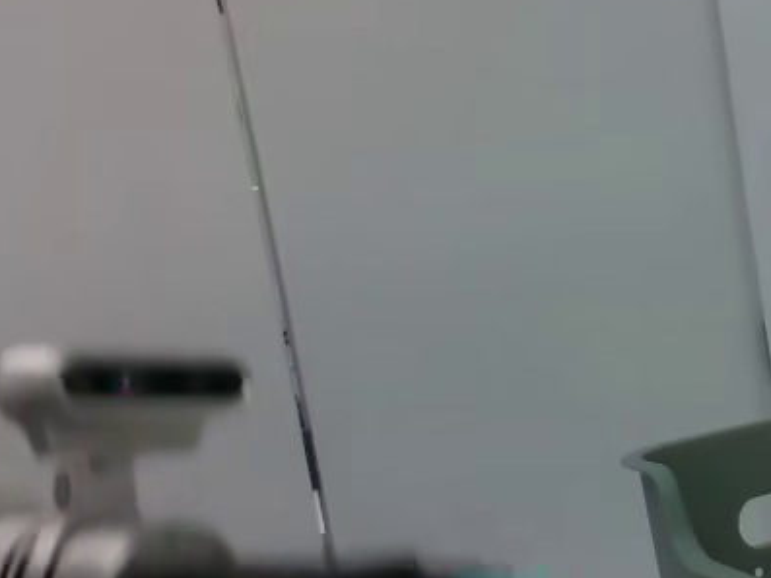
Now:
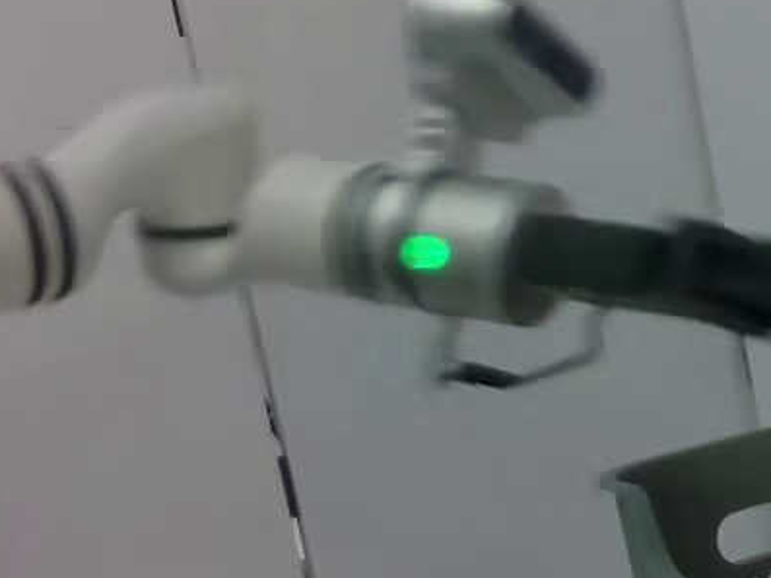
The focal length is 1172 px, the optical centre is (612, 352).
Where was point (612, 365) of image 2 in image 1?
[634, 351]
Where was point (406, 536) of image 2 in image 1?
[426, 514]
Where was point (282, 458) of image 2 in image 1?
[306, 433]
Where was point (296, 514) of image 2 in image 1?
[317, 488]
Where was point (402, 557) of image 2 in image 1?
[422, 534]
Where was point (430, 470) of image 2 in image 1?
[451, 449]
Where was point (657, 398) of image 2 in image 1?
[677, 385]
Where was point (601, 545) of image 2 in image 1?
[617, 529]
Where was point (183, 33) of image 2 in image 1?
[220, 10]
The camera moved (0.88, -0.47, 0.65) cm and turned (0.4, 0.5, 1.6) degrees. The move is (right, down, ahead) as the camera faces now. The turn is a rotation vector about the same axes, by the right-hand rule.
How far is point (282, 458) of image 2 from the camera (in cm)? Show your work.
Match in image 1: (306, 433)
Lens distortion: small
Corrected for the turn = (306, 433) rotated by (-0.4, -0.5, -1.6) degrees = (297, 450)
Shift in x = 297 - 282 = 15 px
Pixels from centre = 297 - 612 = -315 px
Depth = (focal length * move right - pixels from centre * move ahead) / shift = (1172 * 0.88 - (-315) * 0.65) / 15 = (1031.36 - (-204.75)) / 15 = 1236.11 / 15 = 82.4 cm
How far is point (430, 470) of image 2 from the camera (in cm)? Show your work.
Match in image 1: (451, 449)
Lens distortion: small
Corrected for the turn = (451, 449) rotated by (-0.4, -0.5, -1.6) degrees = (443, 462)
Shift in x = 443 - 430 = 13 px
Pixels from centre = 443 - 612 = -169 px
Depth = (focal length * move right - pixels from centre * move ahead) / shift = (1172 * 0.88 - (-169) * 0.65) / 13 = (1031.36 - (-109.85)) / 13 = 1141.21 / 13 = 87.8 cm
